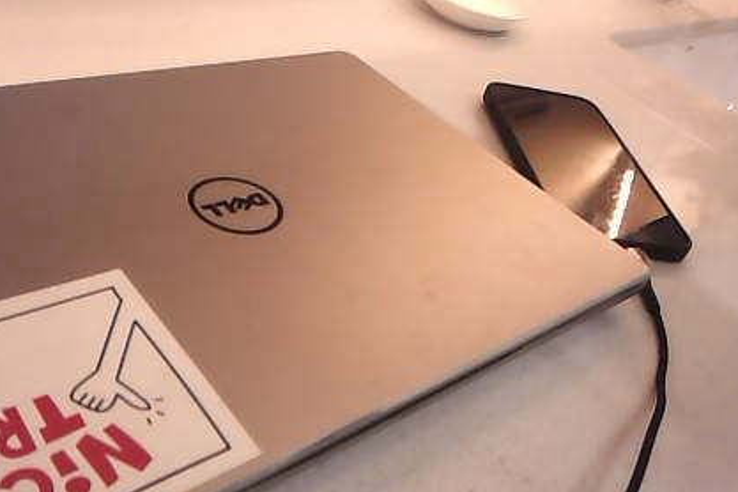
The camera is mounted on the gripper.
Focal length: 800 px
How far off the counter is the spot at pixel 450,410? About 0 centimetres.
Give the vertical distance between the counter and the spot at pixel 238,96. About 2 centimetres.
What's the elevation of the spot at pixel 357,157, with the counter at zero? About 2 centimetres.
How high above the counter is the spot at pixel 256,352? About 2 centimetres.
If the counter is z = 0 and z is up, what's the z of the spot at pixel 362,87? About 2 centimetres.
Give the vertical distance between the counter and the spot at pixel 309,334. About 2 centimetres.
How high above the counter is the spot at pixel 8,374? About 2 centimetres.
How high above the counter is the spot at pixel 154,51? About 0 centimetres.
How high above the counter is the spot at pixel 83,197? About 2 centimetres.
